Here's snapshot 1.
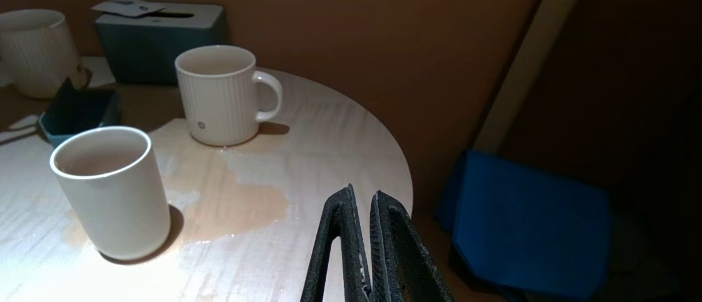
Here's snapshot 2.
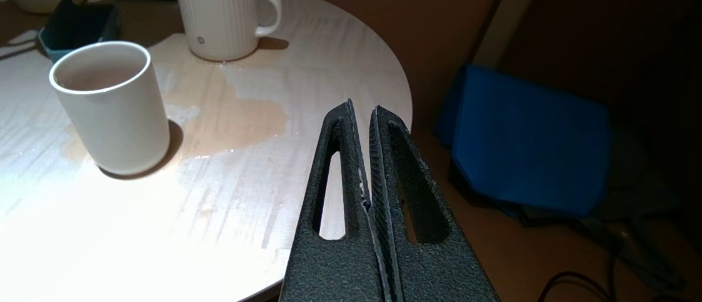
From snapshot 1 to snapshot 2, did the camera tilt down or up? Down
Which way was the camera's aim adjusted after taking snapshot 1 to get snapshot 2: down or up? Down
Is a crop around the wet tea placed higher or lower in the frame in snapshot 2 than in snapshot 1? Higher
